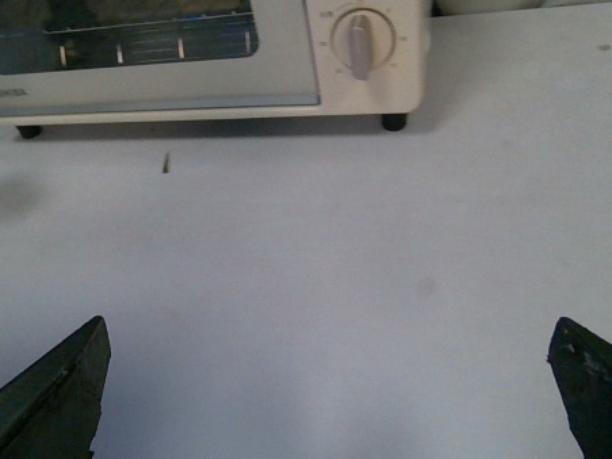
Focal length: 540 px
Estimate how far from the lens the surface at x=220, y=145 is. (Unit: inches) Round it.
Around 16 inches
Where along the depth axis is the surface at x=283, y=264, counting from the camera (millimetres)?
Around 297 millimetres
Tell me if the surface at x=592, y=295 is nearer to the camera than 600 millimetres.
Yes
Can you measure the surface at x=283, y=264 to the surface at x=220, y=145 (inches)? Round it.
Around 6 inches
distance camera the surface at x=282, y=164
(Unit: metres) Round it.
Around 0.37 metres
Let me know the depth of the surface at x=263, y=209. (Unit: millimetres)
Around 336 millimetres
